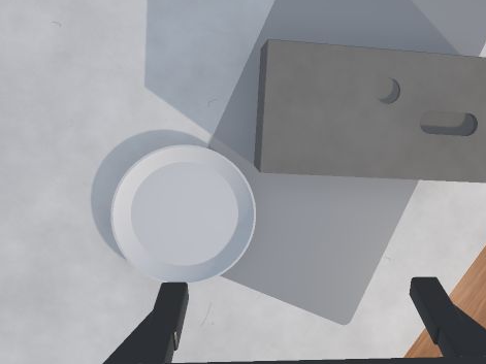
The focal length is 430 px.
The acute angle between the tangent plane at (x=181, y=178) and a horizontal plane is 0°.
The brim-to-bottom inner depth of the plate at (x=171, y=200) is 0.3 inches.
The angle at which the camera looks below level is 80°.
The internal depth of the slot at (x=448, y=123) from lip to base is 0.2 inches.
